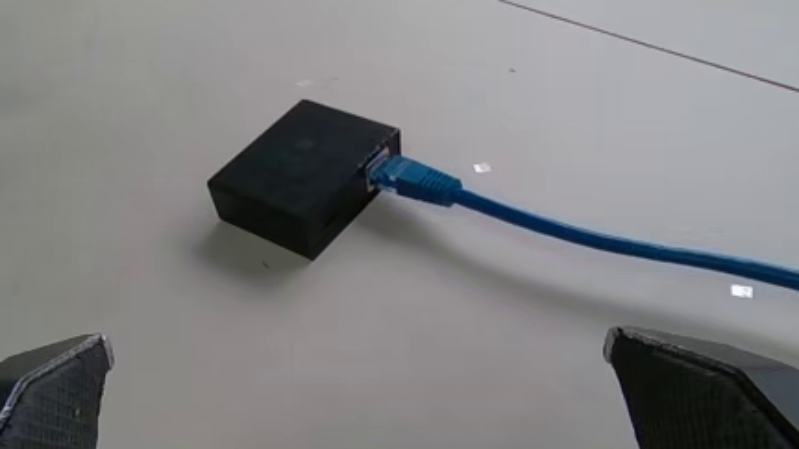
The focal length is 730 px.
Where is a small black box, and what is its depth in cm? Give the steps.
Pixel: (295, 189)
Edge pixels: (250, 232), (359, 117)
Apparent span = √((359 - 250)² + (232 - 117)²) = 158 px
Physical span ≈ 5.8 cm
Depth = focal length × physical span / apparent span = 730 × 5.8 / 158 = 26.8 cm
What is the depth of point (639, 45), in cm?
29.3
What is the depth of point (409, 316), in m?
0.219
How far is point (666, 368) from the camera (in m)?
0.086
